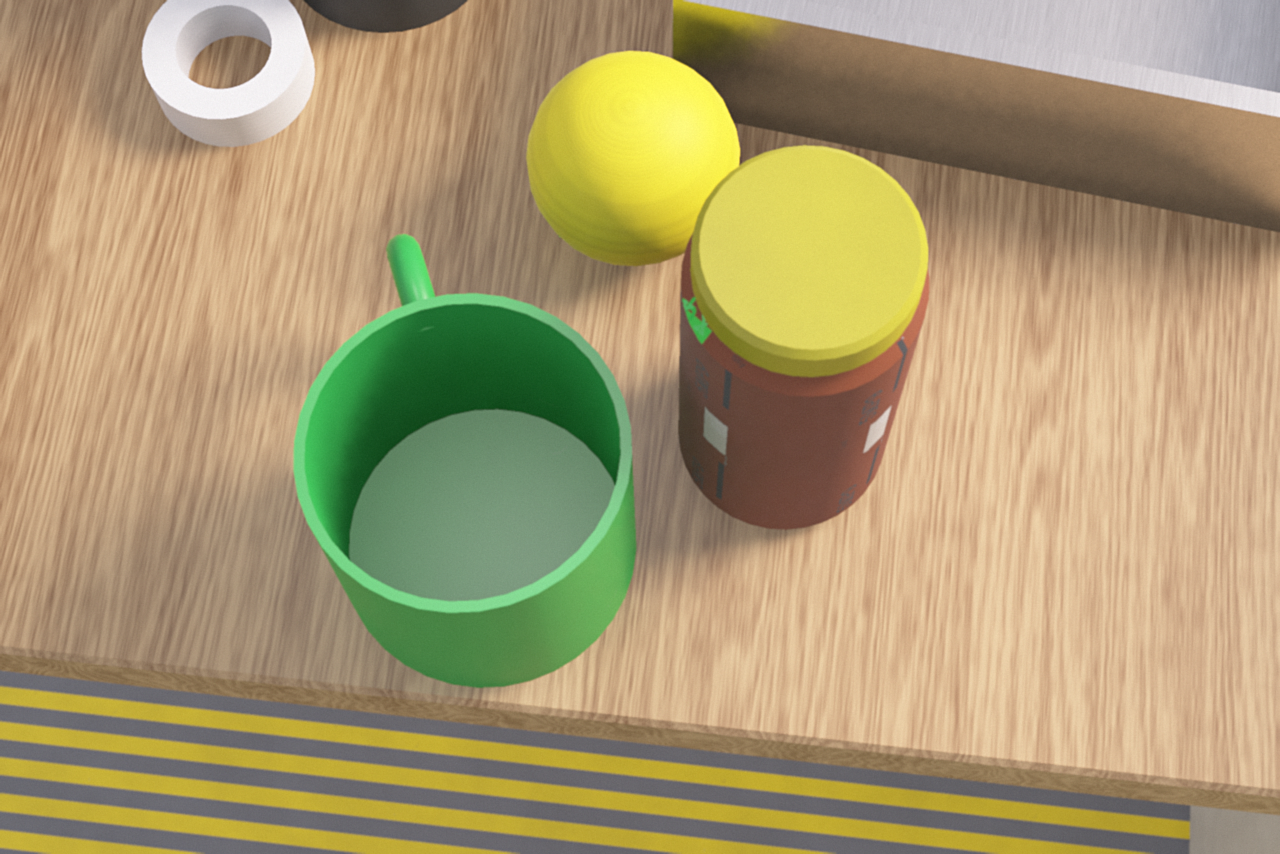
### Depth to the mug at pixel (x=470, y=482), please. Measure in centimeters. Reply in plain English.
The camera is 62.5 centimeters from the mug at pixel (x=470, y=482).

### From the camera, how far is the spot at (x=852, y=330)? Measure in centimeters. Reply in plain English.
About 49.6 centimeters.

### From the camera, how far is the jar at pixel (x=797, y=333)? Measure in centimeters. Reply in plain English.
49.5 centimeters.

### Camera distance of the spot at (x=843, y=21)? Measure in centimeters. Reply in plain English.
60.6 centimeters or so.

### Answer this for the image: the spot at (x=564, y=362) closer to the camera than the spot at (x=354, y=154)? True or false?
true

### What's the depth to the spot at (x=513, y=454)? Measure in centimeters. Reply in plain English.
It's roughly 62.8 centimeters from the lens.

